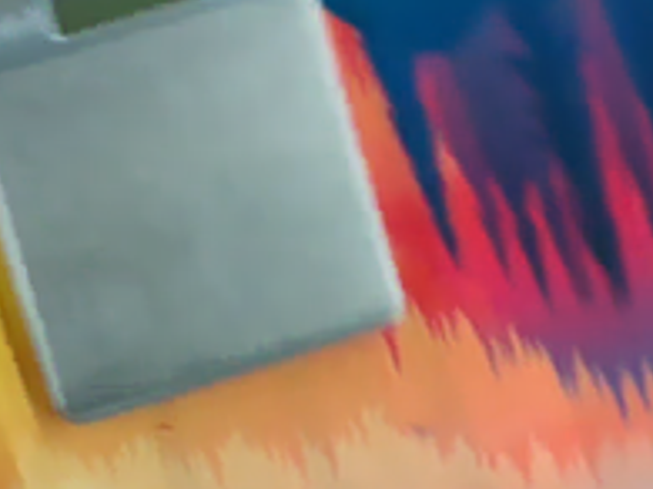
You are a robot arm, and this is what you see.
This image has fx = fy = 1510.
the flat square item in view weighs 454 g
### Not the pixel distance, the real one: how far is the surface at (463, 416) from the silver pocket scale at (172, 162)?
0.121 meters.

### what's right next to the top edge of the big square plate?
a dark green patch

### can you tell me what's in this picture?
a blurry close-up of a flat grey square plate with a bit of dark green above it, lying on a surface with streaky orange, red, pink and blue patterns.

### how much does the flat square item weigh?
454 g

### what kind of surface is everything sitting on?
a brightly coloured, jagged-patterned surface

